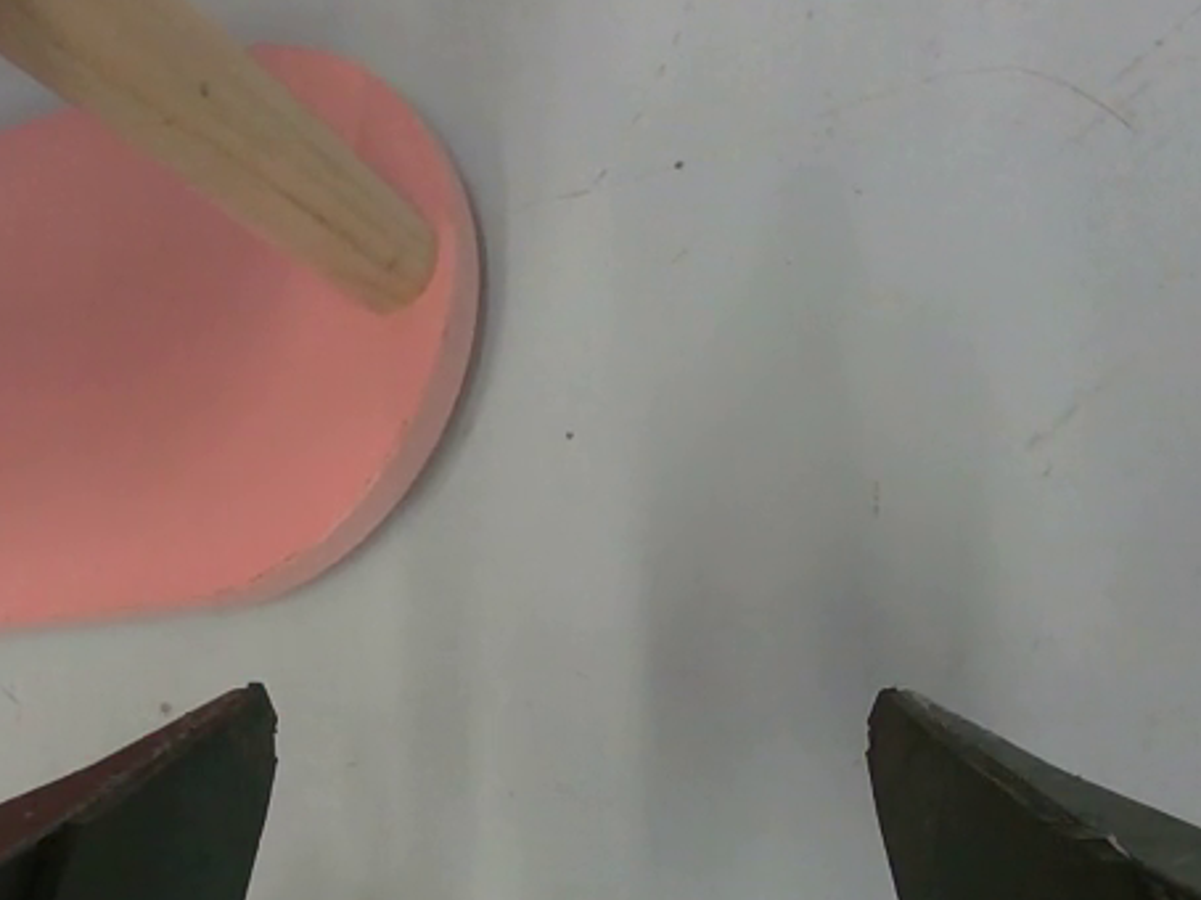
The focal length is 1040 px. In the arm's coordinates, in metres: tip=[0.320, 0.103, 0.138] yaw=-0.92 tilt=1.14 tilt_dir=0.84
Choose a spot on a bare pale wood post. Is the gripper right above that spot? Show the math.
Bare pale wood post: pixel (93, 22)
Going straight down, the gripper lands at: (767, 755)
Error right in the image ~ -0.077 m
Error up in the image ~ 0.120 m
Image right, in the arm's axes = (cos(yaw), sin(yaw)) = (cos(-0.92), sin(-0.92)) = (0.606, -0.796)
Image up, in the arm's axes = (-sin(yaw), cos(yaw)) = (0.796, 0.606)
Move = error right * image right + error up * image up = -0.077 * (0.606, -0.796) + 0.120 * (0.796, 0.606) = (0.049, 0.134) m
Target = tip + move = (0.320, 0.103) + (0.049, 0.134) = (0.369, 0.237) m
Distance to move = sqrt(0.049**2 + 0.134**2) = 0.143 m
Lined up (within 0.02 m)? 0.143 >= 0.02, so no
